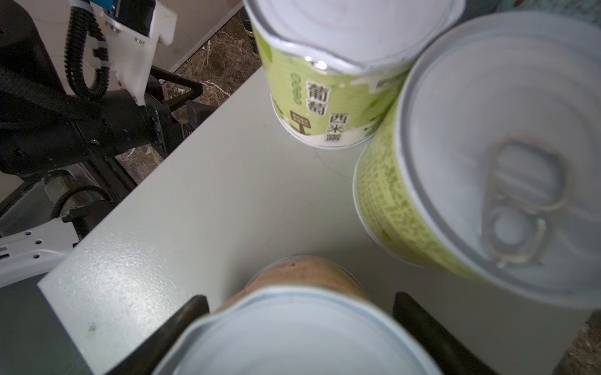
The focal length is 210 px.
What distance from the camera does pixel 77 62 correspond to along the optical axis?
6.63 inches

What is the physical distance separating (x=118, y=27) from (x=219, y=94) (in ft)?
1.187

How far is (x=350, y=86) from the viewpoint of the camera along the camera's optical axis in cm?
7.0

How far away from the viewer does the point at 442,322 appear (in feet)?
0.333

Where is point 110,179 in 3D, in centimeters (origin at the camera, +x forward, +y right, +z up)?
(50.2, -45.3, 1.4)

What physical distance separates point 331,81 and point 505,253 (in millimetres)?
64

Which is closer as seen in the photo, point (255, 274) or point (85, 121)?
point (255, 274)

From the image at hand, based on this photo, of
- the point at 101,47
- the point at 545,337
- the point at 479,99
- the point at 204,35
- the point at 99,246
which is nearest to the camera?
the point at 479,99

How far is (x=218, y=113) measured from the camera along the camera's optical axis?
130mm

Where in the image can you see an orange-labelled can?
(299,331)

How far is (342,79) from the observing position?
0.067 m

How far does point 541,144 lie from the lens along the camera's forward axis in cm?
5.6

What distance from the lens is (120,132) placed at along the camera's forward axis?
21.2 cm

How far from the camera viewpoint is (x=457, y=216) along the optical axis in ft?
0.176

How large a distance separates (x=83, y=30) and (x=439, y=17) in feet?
0.800

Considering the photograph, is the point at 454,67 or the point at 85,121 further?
the point at 85,121

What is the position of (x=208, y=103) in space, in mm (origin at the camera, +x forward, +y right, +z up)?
(526, -229, 194)

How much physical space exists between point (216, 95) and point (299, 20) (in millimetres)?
534
